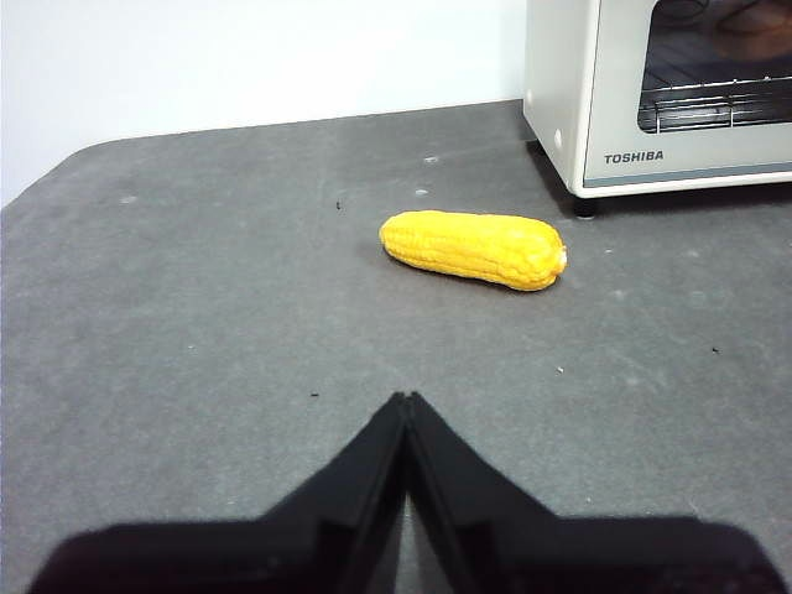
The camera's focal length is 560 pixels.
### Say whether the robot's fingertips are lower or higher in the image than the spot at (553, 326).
In the image, the robot's fingertips appear lower than the spot at (553, 326).

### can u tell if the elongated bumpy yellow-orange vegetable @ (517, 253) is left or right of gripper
I'm going with right.

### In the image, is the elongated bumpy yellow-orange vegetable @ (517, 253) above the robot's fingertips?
Yes.

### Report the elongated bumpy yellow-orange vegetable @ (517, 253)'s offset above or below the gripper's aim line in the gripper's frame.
It's 2.3 centimeters down.

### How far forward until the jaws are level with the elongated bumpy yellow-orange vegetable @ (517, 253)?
22.6 centimeters along the approach axis.

